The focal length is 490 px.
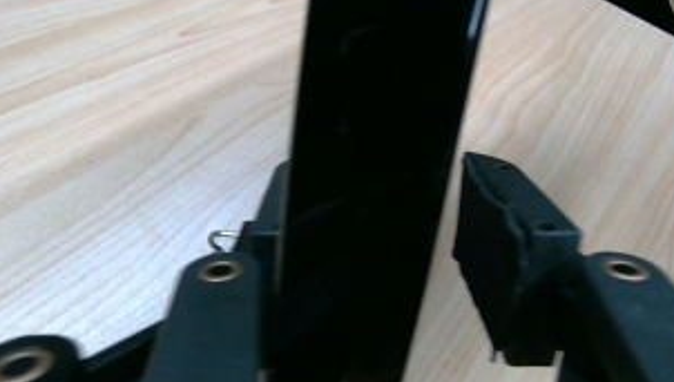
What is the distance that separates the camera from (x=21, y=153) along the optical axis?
0.222 meters

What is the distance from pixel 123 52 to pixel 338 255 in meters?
0.252

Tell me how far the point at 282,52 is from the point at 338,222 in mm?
254

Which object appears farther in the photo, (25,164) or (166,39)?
(166,39)

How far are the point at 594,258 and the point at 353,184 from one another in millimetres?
39

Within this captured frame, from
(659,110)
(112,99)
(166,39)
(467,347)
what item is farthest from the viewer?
(659,110)

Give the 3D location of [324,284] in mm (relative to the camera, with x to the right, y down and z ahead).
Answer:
(-2, 15, 78)

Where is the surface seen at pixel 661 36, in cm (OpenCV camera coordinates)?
(30.2, -14.3, 43.9)

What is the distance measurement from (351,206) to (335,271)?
0.011 metres

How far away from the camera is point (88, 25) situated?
290 mm

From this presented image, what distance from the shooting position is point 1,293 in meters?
0.180

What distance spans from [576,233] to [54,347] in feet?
0.252

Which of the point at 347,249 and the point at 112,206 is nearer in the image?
the point at 347,249

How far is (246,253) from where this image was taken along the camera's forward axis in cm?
8.1

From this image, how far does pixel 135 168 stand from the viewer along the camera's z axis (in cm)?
22.8

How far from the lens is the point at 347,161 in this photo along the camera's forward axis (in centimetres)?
7.3

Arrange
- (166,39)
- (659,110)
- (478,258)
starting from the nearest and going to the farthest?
(478,258) → (166,39) → (659,110)

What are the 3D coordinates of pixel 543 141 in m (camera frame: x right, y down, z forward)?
(0.131, -0.031, 0.302)

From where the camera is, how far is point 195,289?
7.0 centimetres

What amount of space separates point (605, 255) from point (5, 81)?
0.278 meters

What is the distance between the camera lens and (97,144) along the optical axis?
0.233 metres

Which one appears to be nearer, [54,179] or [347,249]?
[347,249]

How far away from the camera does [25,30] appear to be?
276 mm
